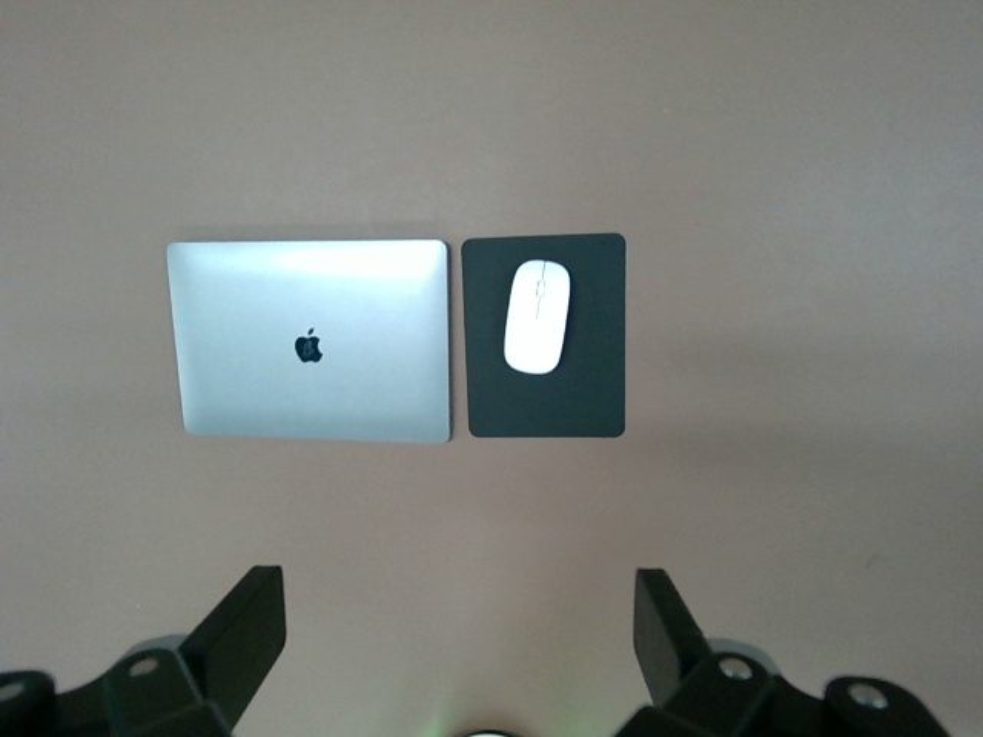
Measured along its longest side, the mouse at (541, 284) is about 0.116 m.
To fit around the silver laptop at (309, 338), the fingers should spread 0.210 m.
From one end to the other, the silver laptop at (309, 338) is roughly 0.302 m.
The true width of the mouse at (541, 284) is 0.060 m.
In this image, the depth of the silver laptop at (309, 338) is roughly 0.630 m.
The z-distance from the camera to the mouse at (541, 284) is 0.593 m.
